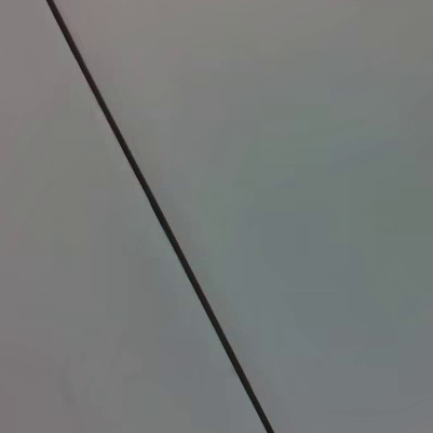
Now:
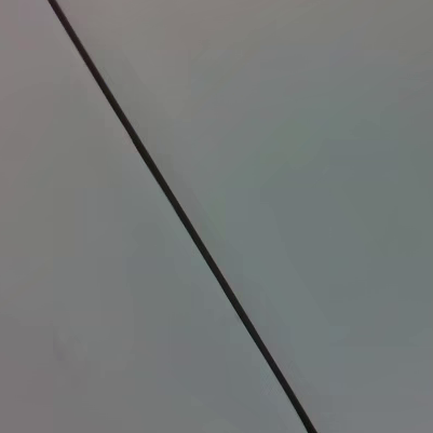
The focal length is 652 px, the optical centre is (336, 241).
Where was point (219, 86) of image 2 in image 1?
[233, 162]
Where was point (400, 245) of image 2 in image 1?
[388, 313]
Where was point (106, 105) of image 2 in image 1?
[131, 173]
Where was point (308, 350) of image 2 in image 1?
[298, 406]
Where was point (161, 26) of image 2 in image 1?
[185, 107]
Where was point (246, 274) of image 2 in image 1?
[246, 332]
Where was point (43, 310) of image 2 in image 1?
[59, 355]
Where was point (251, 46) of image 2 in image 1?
[264, 128]
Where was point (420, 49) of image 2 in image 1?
[415, 138]
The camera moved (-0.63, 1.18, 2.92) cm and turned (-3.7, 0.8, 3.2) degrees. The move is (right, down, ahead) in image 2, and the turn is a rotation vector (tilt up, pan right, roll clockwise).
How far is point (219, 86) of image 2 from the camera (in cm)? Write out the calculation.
In image 1: (233, 162)
Lens distortion: small
Without the rotation = (233, 162) rotated by (3.7, -0.8, -3.2) degrees = (217, 125)
Disparity in y = 125 - 86 = 39 px
Pixels from centre = 125 - 241 = -116 px
Depth = (focal length * move down - pixels from centre * move ahead) / disparity = (652 * 1.18 - (-116) * 2.92) / 39 = (769.36 - (-338.72)) / 39 = 1108.08 / 39 = 28.4 cm
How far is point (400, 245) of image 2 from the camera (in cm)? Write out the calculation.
In image 1: (388, 313)
Lens distortion: small
Without the rotation = (388, 313) rotated by (3.7, -0.8, -3.2) degrees = (381, 268)
Disparity in y = 268 - 245 = 23 px
Pixels from centre = 268 - 241 = 27 px
Depth = (focal length * move down - pixels from centre * move ahead) / disparity = (652 * 1.18 - 27 * 2.92) / 23 = (769.36 - 78.84) / 23 = 690.52 / 23 = 30.0 cm
